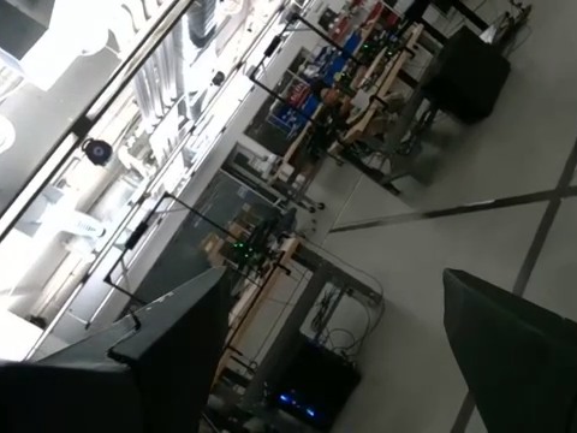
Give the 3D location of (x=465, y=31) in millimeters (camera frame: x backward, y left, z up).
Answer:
(-3173, -1482, 1542)

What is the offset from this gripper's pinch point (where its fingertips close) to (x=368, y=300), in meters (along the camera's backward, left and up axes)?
(-3.002, -0.632, -0.654)

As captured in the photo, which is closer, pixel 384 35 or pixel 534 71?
pixel 534 71

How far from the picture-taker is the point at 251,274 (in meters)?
3.318

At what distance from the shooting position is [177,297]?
0.084m

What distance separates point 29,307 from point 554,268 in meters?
5.006

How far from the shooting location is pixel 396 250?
3.267 metres

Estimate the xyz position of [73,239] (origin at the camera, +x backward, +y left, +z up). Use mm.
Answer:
(-4604, 2477, -272)

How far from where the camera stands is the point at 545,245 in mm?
1845

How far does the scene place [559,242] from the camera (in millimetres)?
1779

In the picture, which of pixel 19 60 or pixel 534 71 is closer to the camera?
pixel 19 60

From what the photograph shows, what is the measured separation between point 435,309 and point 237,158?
9.936 feet

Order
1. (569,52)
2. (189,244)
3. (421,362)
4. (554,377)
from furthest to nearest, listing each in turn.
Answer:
(189,244) → (569,52) → (421,362) → (554,377)

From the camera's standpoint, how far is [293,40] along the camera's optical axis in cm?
462.7

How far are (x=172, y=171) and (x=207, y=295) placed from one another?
4.906m

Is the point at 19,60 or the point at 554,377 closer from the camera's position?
the point at 554,377

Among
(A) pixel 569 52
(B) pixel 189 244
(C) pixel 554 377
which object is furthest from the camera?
(B) pixel 189 244

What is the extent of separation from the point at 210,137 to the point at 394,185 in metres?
2.270

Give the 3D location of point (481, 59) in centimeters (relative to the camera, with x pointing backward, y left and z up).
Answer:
(-317.0, -161.4, 131.3)

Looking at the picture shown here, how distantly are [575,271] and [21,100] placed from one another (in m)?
4.023

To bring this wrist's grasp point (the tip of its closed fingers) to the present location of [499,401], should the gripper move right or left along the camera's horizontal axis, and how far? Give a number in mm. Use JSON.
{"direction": "right", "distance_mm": 28}

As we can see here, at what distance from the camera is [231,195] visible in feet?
14.987

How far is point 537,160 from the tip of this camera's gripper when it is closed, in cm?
265.8

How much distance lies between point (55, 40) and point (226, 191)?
236.0 centimetres

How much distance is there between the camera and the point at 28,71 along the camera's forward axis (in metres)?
2.410

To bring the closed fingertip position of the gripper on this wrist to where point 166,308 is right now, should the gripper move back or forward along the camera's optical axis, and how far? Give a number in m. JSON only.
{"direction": "back", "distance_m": 0.030}

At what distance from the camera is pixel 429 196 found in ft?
10.766
